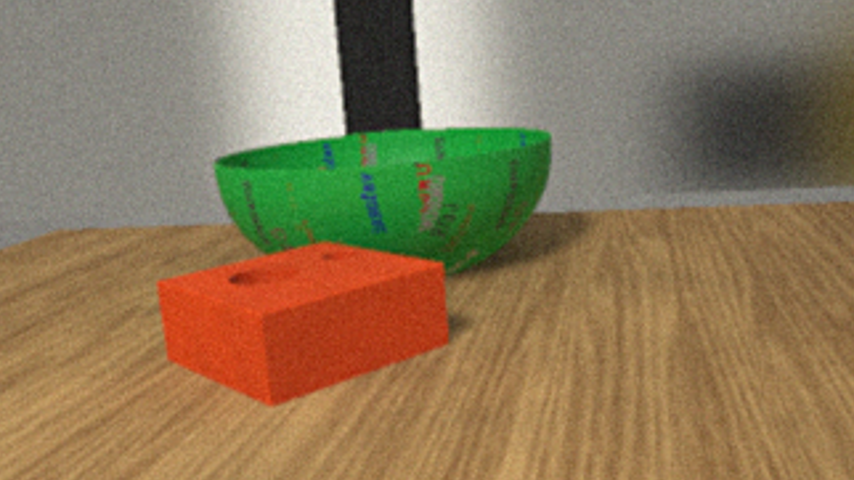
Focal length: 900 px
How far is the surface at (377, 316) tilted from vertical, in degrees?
0 deg

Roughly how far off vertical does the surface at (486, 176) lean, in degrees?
5 deg

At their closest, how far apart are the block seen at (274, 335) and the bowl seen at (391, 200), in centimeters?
1.3 cm

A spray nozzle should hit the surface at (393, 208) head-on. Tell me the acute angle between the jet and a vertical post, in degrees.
76 deg

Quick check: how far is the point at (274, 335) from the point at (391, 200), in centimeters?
11.9 cm

